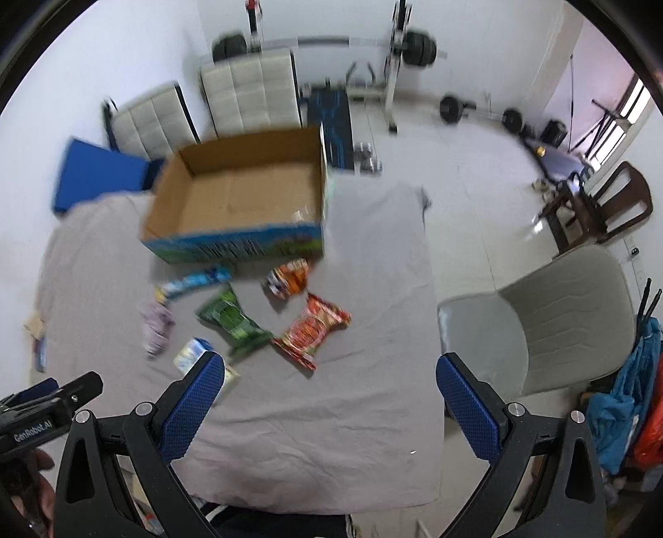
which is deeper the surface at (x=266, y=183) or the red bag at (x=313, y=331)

the surface at (x=266, y=183)

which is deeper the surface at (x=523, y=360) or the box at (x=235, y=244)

the surface at (x=523, y=360)

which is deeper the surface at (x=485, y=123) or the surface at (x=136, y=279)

the surface at (x=485, y=123)

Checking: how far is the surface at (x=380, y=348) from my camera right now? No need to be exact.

15 inches

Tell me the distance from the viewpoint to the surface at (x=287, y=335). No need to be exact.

15 inches

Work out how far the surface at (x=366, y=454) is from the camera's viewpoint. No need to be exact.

12 inches

